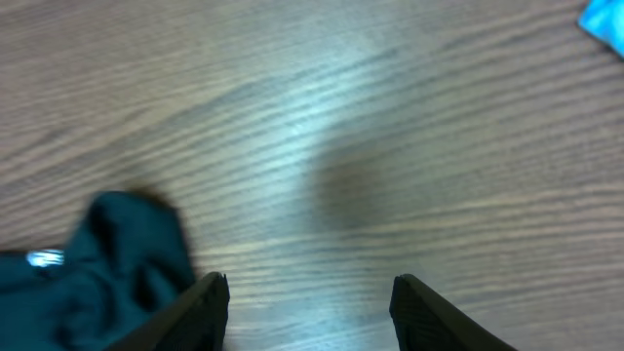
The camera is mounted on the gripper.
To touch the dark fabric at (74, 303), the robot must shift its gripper 197 mm left, 136 mm down and 120 mm forward.
